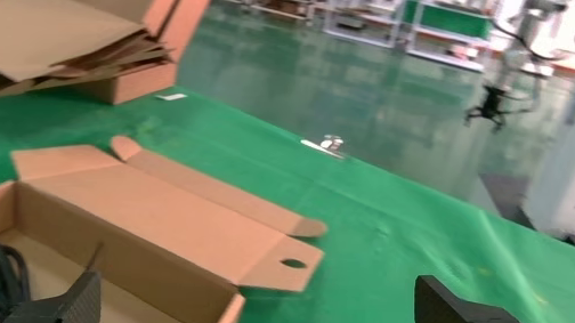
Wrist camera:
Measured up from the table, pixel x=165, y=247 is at 2.1 inches.
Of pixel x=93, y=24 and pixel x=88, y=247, pixel x=93, y=24 is higher.
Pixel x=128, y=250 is 1.5 inches above the table.
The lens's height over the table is 12.3 inches.
